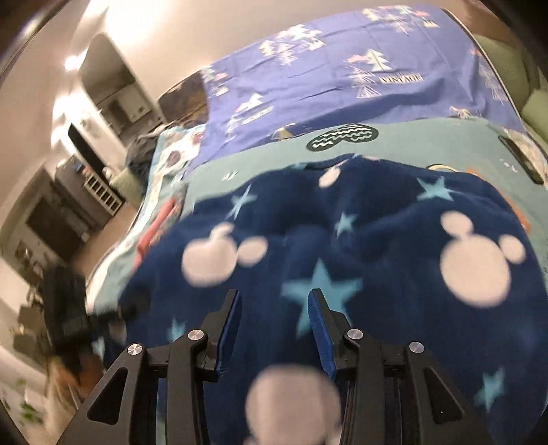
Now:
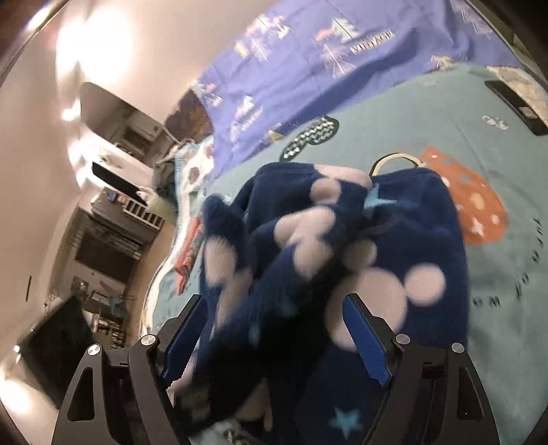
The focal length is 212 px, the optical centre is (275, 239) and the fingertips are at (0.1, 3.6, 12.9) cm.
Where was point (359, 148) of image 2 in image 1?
[403, 153]
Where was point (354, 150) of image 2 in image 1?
[400, 154]
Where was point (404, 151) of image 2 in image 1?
[449, 165]
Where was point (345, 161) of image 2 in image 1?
[397, 159]
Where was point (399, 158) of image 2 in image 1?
[447, 169]
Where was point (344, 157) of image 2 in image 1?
[393, 157]
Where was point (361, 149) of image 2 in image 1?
[405, 155]
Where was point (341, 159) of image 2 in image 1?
[392, 157]
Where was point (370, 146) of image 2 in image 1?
[413, 155]
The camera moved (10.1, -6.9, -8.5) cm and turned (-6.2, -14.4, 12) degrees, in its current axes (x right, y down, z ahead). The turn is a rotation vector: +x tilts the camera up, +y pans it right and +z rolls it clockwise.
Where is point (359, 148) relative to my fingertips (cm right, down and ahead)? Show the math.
Match in image 1: (403, 153)
Lens distortion: too large to triangulate
Estimated depth ≈ 28.1 cm
Right of the camera ≈ 12.6 cm
Down from the camera ≈ -13.7 cm
Offset = (right, down, depth) - fingertips = (12.6, -13.7, 28.1) - (0.1, 3.6, 12.9) = (12.5, -17.3, 15.2) cm
Between the fingers? no
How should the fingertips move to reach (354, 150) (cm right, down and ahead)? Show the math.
Match in image 1: (400, 154)
Lens distortion: too large to triangulate
Estimated depth ≈ 28.7 cm
Right of the camera ≈ 12.1 cm
Down from the camera ≈ -13.6 cm
Offset = (right, down, depth) - fingertips = (12.1, -13.6, 28.7) - (0.1, 3.6, 12.9) = (12.0, -17.2, 15.8) cm
Between the fingers? no
